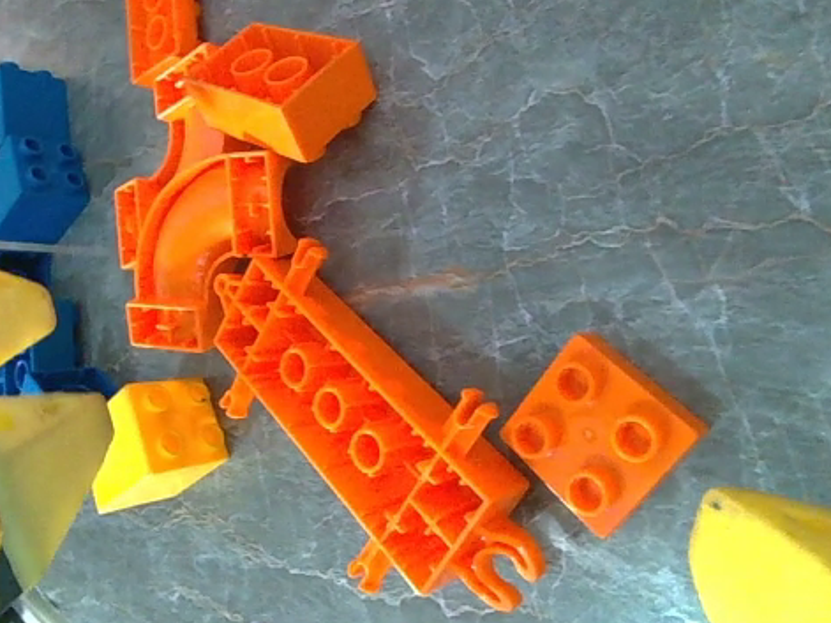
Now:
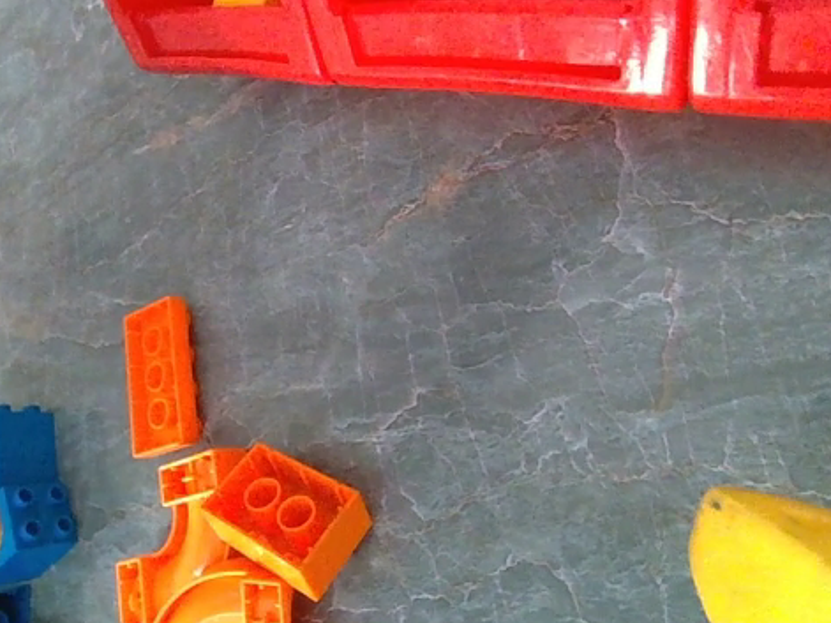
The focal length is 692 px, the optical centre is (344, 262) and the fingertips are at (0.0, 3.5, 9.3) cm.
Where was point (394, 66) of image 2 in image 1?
out of view
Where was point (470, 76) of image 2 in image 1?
out of view
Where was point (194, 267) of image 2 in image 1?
out of view
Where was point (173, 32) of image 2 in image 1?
out of view
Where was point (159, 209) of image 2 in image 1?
out of view
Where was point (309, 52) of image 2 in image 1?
out of view
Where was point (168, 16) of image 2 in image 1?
out of view
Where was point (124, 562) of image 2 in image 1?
[121, 186]
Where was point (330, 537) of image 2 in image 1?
[321, 81]
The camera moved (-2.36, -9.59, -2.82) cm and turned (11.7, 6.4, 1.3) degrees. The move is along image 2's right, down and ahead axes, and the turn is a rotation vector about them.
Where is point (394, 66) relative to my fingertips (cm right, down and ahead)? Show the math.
In image 1: out of view, so can't triangulate
Depth ≈ 22.6 cm
Right of the camera = (x - centre x) × depth / focal length = (394 - 344) × 22.6 / 692 = 1.6 cm
Down from the camera = (y - centre y) × depth / focal length = (66 - 262) × 22.6 / 692 = -6.4 cm
Offset = (right, down, depth) - fingertips = (1.6, -6.4, 22.6) - (0.0, 3.5, 9.3) = (1.6, -9.9, 13.3) cm
Between the fingers? no
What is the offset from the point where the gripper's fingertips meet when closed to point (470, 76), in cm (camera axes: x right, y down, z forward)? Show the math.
In image 1: out of view, so can't triangulate
Depth ≈ 21.0 cm
Right of the camera = (x - centre x) × depth / focal length = (470 - 344) × 21.0 / 692 = 3.8 cm
Down from the camera = (y - centre y) × depth / focal length = (76 - 262) × 21.0 / 692 = -5.6 cm
Offset = (right, down, depth) - fingertips = (3.8, -5.6, 21.0) - (0.0, 3.5, 9.3) = (3.8, -9.1, 11.7) cm
Between the fingers? no
